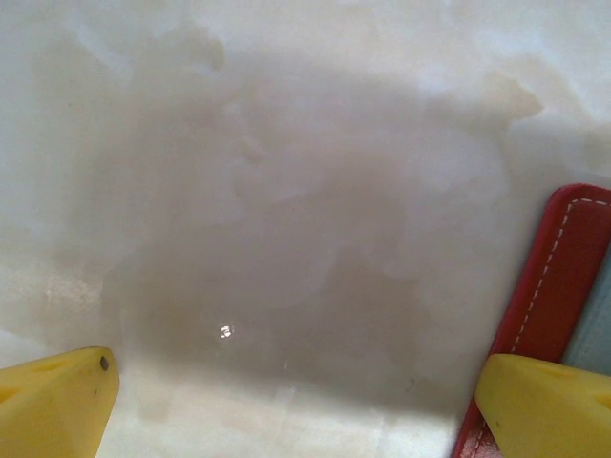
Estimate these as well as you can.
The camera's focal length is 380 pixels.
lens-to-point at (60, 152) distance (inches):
3.5
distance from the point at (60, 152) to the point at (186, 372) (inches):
2.5
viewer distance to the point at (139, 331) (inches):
3.8
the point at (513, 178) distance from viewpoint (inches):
3.3
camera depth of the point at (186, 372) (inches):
3.9
